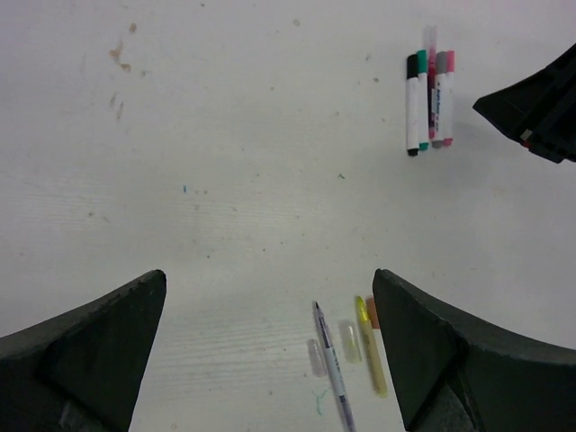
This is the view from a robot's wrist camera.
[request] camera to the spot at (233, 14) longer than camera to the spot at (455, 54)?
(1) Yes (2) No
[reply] (2)
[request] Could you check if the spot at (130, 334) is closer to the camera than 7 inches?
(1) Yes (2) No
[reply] (1)
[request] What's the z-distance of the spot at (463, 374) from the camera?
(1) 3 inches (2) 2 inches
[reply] (1)
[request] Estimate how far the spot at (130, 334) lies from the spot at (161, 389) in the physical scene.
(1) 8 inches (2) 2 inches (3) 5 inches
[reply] (1)
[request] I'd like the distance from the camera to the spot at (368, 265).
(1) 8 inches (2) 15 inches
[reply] (2)
